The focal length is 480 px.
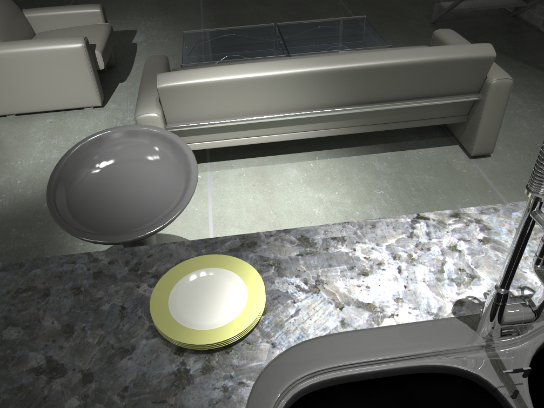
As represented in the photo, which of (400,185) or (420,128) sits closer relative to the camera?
(400,185)

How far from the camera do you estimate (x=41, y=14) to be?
397 cm

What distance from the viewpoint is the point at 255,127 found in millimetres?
2755

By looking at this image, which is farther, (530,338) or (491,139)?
(491,139)

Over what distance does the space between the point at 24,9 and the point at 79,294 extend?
3.90 m

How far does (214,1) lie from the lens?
19.0 ft

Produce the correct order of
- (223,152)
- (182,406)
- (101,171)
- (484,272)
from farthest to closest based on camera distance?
(223,152) → (101,171) → (484,272) → (182,406)

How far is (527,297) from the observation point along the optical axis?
0.90m

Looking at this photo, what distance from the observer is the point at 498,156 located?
2985 mm

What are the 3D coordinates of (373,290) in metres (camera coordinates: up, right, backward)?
(-0.17, 0.20, -0.93)

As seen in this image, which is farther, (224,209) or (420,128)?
(420,128)

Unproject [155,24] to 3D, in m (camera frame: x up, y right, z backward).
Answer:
(1.97, -1.27, -5.24)

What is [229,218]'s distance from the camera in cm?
264

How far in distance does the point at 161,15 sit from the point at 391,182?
3837 mm

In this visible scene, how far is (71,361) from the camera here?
2.75 ft

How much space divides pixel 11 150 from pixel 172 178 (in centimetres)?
231

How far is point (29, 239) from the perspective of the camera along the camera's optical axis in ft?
8.44

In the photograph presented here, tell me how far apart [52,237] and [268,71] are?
57.1 inches

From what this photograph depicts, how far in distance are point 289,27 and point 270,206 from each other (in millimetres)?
2170

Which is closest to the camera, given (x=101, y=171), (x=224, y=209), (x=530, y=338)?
(x=530, y=338)

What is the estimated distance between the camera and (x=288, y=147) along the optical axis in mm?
3171

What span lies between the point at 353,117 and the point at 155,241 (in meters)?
1.61

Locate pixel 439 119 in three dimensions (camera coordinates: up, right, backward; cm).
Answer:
(51, 102, -291)
